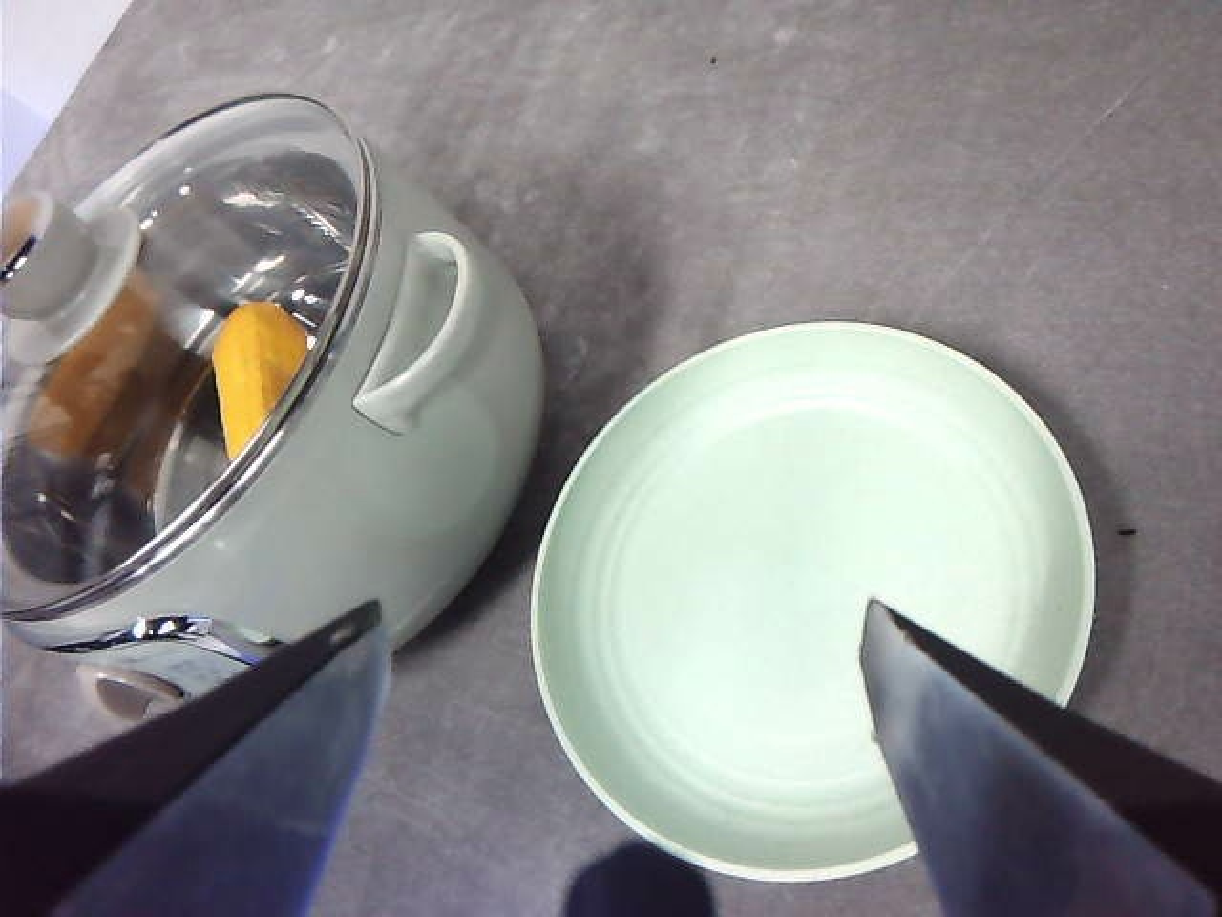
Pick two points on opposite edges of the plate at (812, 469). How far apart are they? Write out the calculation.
True size ≈ 19.7 cm
Opposite edges: (601, 797), (1010, 388)
Size in the image = sqrt((1010 - 601)^2 + (797 - 388)^2) = 578 px
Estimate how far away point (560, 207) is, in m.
0.48
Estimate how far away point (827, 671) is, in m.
0.30
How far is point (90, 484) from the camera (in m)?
0.40
